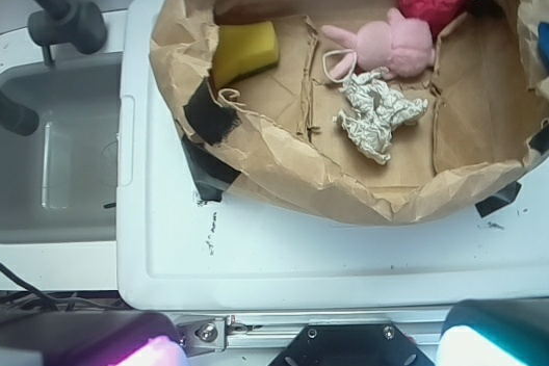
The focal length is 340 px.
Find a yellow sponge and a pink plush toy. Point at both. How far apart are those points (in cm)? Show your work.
Yellow sponge: pixel (247, 50), depth: about 27.1 cm
Pink plush toy: pixel (397, 45), depth: about 26.1 cm
Offset across the image: about 11.8 cm
Depth offset = 27.1 - 26.1 = 1.0 cm
Total distance = sqrt(offset across the image^2 + depth offset^2) = sqrt(11.8^2 + 1.0^2) = 11.8 cm
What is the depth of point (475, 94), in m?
0.286
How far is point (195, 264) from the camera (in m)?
0.288
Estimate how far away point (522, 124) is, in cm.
25.7
